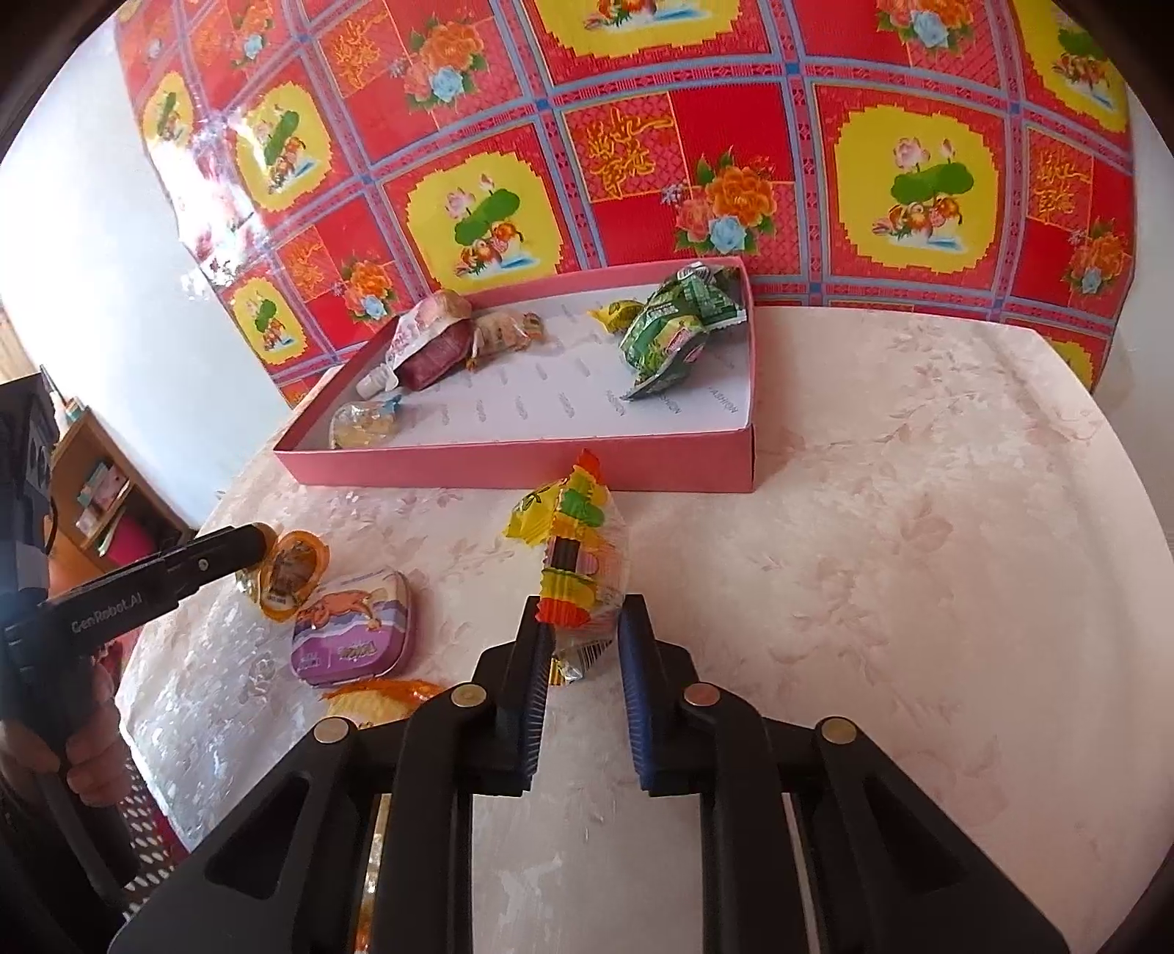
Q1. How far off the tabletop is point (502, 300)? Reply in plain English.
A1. Its height is 2.1 cm.

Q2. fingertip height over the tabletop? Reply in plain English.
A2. I'd estimate 1.7 cm.

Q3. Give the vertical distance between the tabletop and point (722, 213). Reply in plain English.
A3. It's 6.0 cm up.

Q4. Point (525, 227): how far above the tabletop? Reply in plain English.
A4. It's 7.2 cm up.

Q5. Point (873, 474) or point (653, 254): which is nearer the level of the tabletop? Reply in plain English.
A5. Point (873, 474) is lower.

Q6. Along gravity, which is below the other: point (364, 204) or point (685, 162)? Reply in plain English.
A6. Point (685, 162) is lower.

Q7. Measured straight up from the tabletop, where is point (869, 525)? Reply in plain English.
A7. It's 0.0 cm up.

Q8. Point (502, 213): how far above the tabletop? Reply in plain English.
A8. Its height is 8.6 cm.

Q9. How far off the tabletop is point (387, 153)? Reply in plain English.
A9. It's 16.3 cm up.

